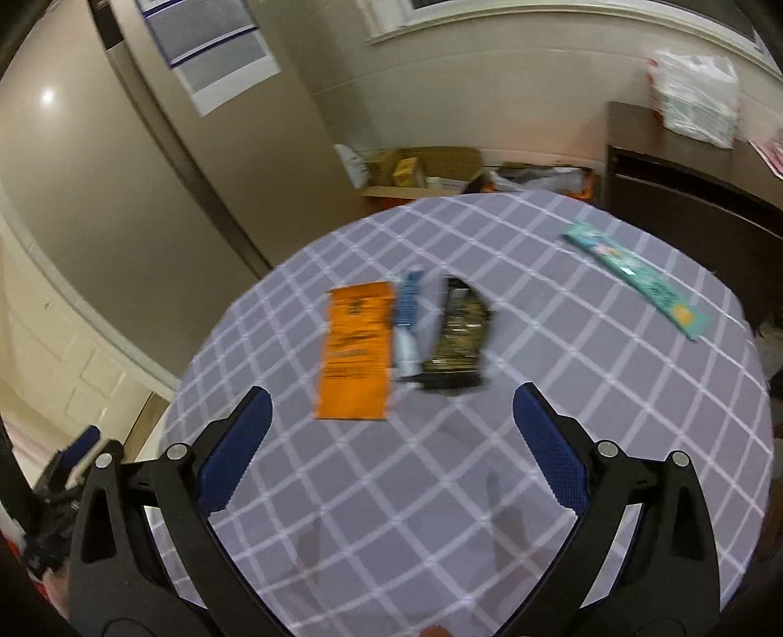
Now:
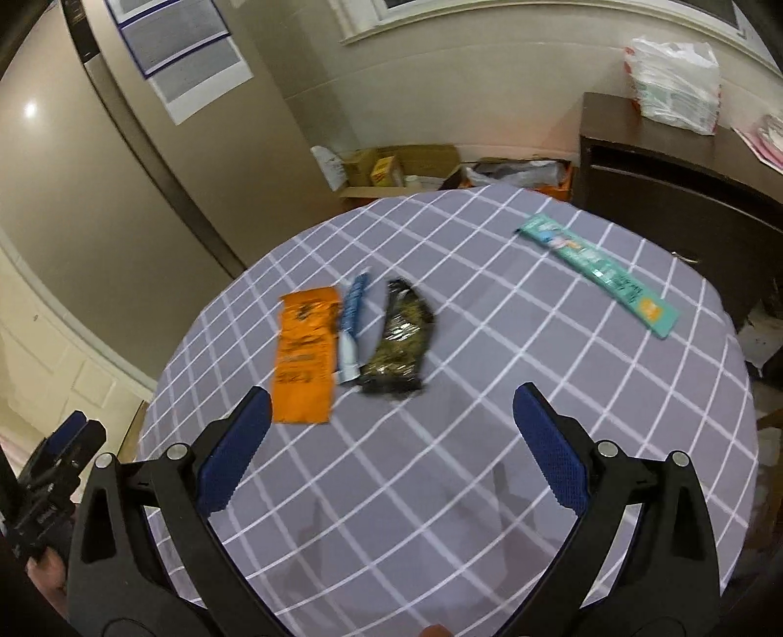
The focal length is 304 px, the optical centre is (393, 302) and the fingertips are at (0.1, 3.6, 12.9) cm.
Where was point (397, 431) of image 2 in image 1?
[458, 427]
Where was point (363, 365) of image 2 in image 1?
[425, 361]
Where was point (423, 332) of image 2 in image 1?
[483, 329]
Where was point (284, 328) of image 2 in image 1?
[334, 322]
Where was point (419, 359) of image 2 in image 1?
[479, 356]
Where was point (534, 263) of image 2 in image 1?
[578, 266]
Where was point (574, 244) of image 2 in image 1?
[615, 251]
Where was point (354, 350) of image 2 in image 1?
[413, 345]
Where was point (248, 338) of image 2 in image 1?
[290, 333]
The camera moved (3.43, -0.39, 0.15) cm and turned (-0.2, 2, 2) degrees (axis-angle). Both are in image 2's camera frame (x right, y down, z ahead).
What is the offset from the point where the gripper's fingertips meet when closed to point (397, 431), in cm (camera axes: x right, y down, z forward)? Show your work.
Match in image 1: (458, 427)
Lens distortion: too large to triangulate
Depth by eye ≈ 17.2 cm
Right of the camera ≈ 0.3 cm
Down from the camera ≈ 7.8 cm
From the fingertips = (right, down, depth) - fingertips = (0.3, 7.8, 17.2) - (0.1, 3.6, 12.9) = (0.2, 4.2, 4.3) cm
If I closed now, would that point be between the fingertips? no
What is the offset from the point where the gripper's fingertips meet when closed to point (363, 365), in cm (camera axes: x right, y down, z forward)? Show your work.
Match in image 1: (425, 361)
Lens distortion: small
Corrected for the turn = (425, 361) rotated by (0.2, -2, -2) degrees = (416, 359)
Parallax in x = 416 - 363 = 53 px
Pixels from centre = 416 - 393 = 23 px
Depth = (focal length × move right - pixels from centre × move ahead) / parallax = (304 × 3.43 - 23 × 0.15) / 53 = (1042.72 - 3.45) / 53 = 1039.27 / 53 = 19.6 cm
Right of the camera = (x - centre x) × depth / focal length = (363 - 393) × 19.6 / 304 = -1.9 cm
Down from the camera = (y - centre y) × depth / focal length = (365 - 302) × 19.6 / 304 = 4.1 cm
From the fingertips = (right, down, depth) - fingertips = (-1.9, 4.1, 19.6) - (0.1, 3.6, 12.9) = (-2.0, 0.5, 6.7) cm
If I closed now, would that point be between the fingertips? no
